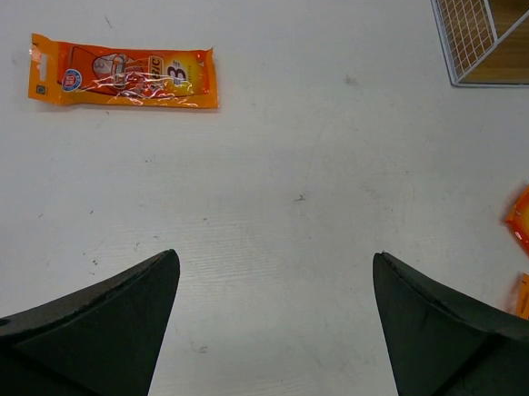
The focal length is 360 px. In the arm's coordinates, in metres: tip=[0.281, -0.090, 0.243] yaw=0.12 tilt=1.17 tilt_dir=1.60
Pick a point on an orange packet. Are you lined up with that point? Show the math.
Orange packet: at (71, 74)
Where the gripper would land if lowered straight down: (244, 293)
Error right in the image ~ -0.188 m
Error up in the image ~ 0.214 m
Image right, in the arm's axes = (cos(yaw), sin(yaw)) = (cos(0.12), sin(0.12)) = (0.993, 0.120)
Image up, in the arm's axes = (-sin(yaw), cos(yaw)) = (-0.120, 0.993)
Move = error right * image right + error up * image up = -0.188 * (0.993, 0.120) + 0.214 * (-0.120, 0.993) = (-0.212, 0.190) m
New position = tip + move = (0.281, -0.090) + (-0.212, 0.190) = (0.069, 0.100) m
Distance to move = sqrt((-0.212)**2 + 0.190**2) = 0.285 m
Lined up (within 0.02 m)? 0.285 >= 0.02, so no
